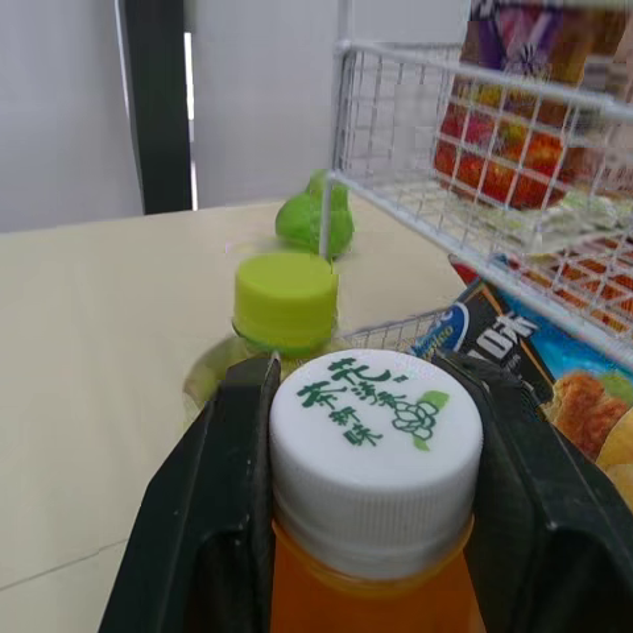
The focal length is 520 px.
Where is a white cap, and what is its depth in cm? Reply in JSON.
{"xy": [376, 431], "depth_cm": 7.2}
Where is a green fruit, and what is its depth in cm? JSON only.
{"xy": [300, 216], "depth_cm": 47.4}
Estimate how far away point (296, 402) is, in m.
0.078
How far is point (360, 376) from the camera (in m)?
0.083
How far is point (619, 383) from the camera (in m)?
0.193
